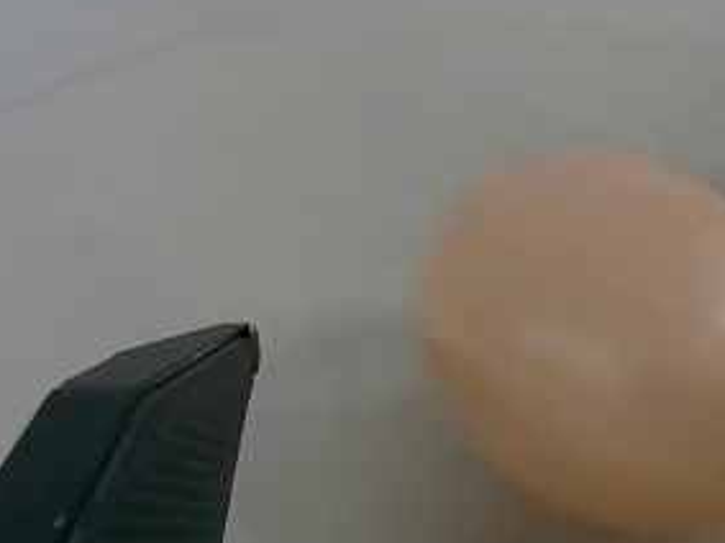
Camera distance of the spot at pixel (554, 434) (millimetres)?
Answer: Approximately 105 millimetres.
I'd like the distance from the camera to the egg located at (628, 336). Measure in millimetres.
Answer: Approximately 102 millimetres.
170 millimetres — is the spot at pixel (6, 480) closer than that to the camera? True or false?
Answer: True.
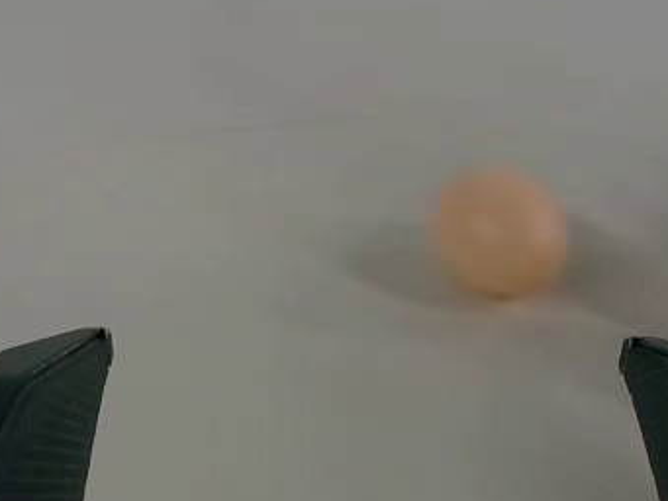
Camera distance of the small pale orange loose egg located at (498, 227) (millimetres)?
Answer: Approximately 241 millimetres.
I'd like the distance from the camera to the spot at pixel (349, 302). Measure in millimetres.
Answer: Approximately 252 millimetres.
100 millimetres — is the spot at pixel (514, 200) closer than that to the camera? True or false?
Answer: False.
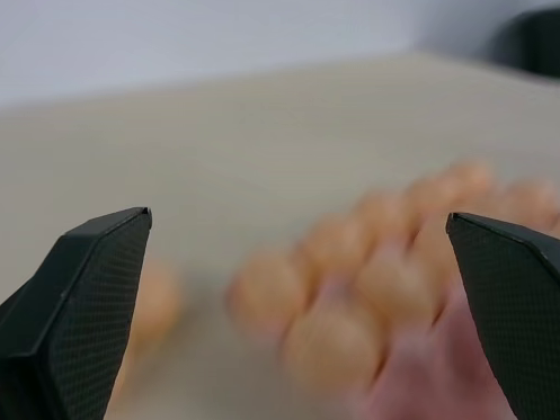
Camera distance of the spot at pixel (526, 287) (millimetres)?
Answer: Approximately 75 millimetres.
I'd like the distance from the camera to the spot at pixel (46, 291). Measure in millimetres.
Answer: Approximately 64 millimetres.
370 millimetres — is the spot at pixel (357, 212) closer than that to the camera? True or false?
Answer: True.
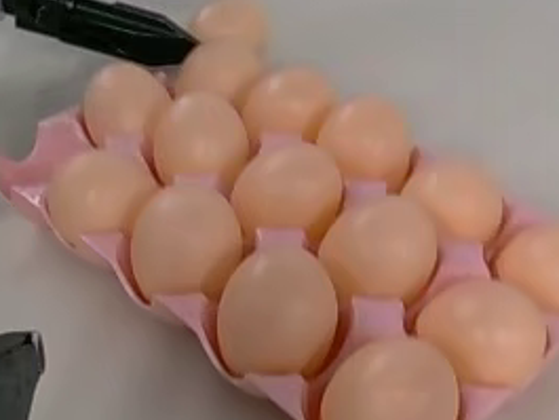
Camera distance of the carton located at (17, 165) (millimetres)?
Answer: Approximately 358 millimetres.
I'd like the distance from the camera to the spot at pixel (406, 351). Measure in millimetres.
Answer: Approximately 244 millimetres.
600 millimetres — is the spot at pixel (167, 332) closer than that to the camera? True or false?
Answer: True.
